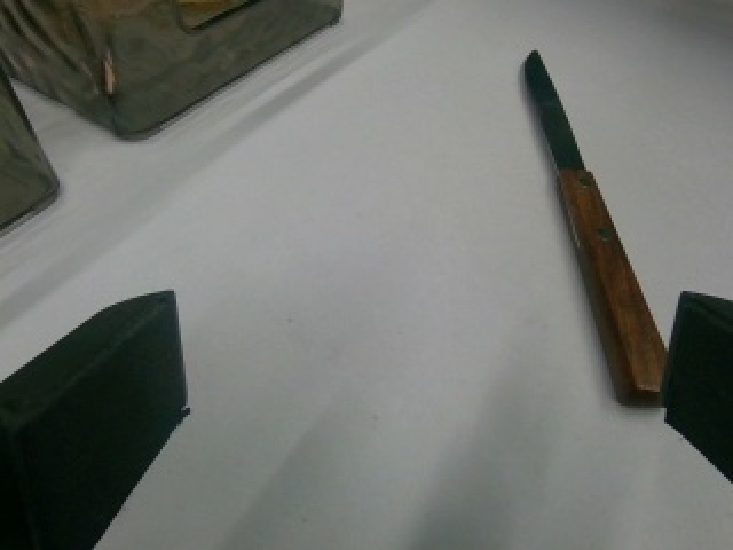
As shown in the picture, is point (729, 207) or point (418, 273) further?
point (729, 207)

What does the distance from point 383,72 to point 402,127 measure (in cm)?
4.7

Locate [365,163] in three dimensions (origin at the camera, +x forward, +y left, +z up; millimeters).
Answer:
(204, 0, 46)

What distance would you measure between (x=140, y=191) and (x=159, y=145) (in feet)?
0.088

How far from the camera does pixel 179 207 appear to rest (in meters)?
0.180

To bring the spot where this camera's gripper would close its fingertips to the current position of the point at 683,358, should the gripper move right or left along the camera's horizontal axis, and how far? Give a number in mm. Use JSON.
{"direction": "right", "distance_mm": 41}

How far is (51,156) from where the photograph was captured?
191mm

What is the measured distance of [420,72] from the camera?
0.255 metres

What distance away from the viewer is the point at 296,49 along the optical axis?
0.841ft

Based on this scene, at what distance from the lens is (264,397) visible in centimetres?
13.8

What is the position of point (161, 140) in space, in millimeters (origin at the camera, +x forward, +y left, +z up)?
(202, 83, 54)

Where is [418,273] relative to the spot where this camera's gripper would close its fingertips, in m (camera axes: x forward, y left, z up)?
(0.057, -0.006, 0.008)

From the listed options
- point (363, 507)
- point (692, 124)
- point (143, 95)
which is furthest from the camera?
point (692, 124)

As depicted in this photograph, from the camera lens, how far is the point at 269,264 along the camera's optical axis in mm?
167

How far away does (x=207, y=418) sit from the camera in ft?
0.435

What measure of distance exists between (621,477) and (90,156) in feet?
0.690

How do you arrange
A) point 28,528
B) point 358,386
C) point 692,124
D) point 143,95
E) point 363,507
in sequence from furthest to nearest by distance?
point 692,124 → point 143,95 → point 358,386 → point 363,507 → point 28,528

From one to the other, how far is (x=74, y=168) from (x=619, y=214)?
213mm

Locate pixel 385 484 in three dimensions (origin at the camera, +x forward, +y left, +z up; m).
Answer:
(0.125, -0.005, -0.053)

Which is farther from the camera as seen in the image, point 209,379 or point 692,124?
point 692,124

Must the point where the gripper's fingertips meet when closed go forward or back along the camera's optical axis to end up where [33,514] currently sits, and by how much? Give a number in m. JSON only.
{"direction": "back", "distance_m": 0.058}

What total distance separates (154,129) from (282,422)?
13.7 cm

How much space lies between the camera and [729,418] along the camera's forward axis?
0.240ft

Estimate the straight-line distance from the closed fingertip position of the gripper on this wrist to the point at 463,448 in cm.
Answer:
4.6

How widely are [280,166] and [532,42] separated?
7.29 inches

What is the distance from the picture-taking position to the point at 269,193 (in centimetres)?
18.8

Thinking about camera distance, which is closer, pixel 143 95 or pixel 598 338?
pixel 598 338
